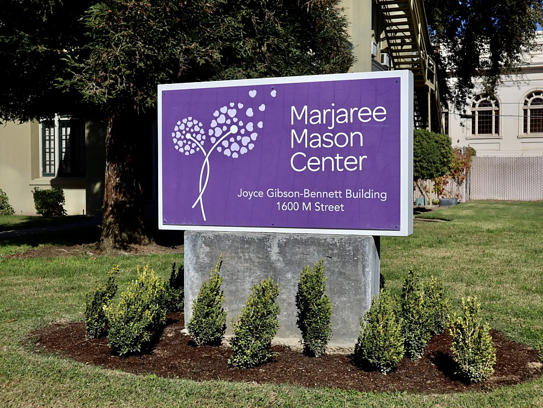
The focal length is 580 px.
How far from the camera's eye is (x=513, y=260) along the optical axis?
10.8 metres

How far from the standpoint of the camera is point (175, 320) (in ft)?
21.2

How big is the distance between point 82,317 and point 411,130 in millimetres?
4282

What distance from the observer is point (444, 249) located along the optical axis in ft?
40.4

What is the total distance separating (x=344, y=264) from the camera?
5266 mm

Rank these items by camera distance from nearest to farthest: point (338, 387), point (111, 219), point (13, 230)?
point (338, 387), point (111, 219), point (13, 230)

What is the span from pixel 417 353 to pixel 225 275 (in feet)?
6.34

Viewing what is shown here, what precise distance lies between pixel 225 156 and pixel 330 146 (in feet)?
3.48

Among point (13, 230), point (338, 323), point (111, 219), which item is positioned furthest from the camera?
point (13, 230)

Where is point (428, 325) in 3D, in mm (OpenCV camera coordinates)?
(1386, 1072, 5102)

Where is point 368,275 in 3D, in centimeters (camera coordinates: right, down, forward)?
(87, 64, 518)

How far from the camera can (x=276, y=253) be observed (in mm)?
5496

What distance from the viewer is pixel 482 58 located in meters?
25.7

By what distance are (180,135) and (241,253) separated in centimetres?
136

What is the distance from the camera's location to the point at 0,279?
30.7 ft

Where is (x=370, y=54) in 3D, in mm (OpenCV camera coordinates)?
(3522, -5320, 20531)

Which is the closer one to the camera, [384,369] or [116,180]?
[384,369]

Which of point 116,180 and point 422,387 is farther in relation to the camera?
point 116,180

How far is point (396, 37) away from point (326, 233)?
18.8 meters

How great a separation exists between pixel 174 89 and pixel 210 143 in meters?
0.70

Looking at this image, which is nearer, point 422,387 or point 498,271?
point 422,387

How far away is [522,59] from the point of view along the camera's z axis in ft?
124

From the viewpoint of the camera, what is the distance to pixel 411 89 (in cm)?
524
